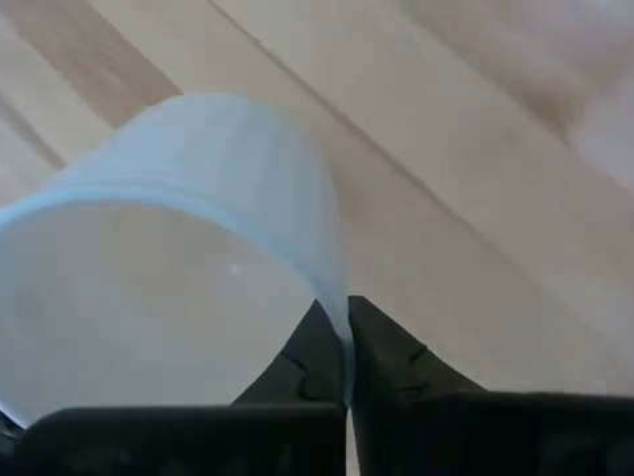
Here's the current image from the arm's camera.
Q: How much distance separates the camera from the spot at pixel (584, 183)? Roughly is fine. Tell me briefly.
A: Estimated at 6 in.
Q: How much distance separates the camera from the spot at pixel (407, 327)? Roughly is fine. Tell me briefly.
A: Estimated at 8 in.
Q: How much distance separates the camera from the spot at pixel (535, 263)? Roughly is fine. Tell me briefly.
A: Estimated at 7 in.
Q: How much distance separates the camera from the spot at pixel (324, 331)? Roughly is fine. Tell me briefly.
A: Estimated at 3 in.
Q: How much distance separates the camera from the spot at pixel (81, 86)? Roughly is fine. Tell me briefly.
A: Estimated at 9 in.
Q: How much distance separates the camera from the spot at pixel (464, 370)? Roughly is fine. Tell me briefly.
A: Estimated at 7 in.
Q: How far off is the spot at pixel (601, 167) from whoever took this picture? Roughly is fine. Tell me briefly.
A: Its depth is about 6 in.
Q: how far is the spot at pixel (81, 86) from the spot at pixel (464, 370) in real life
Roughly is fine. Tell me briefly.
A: Somewhere around 10 in.
